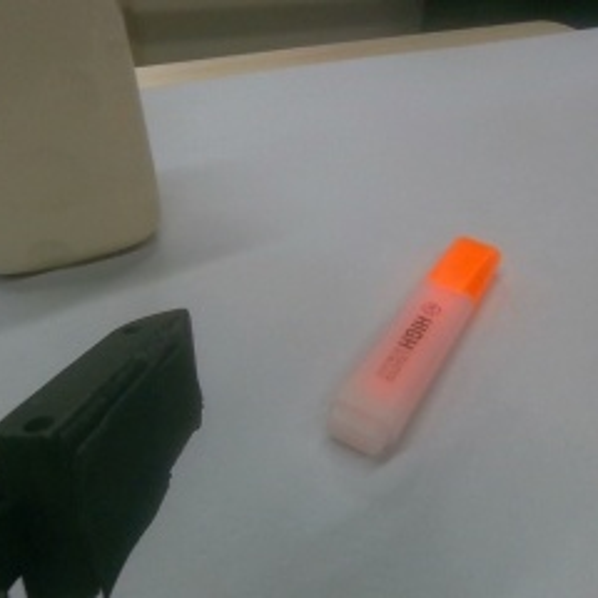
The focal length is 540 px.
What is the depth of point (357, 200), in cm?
29.3
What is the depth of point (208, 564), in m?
0.150
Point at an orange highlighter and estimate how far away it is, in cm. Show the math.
Location: (382, 392)
Opposite edges: (388, 327), (444, 360)
Apparent size = √((444 − 388)² + (360 − 327)²) = 65 px
Actual size ≈ 2.4 cm
Depth = focal length × actual size ÷ apparent size = 540 × 2.4 ÷ 65 = 19.9 cm
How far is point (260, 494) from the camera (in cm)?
16.6
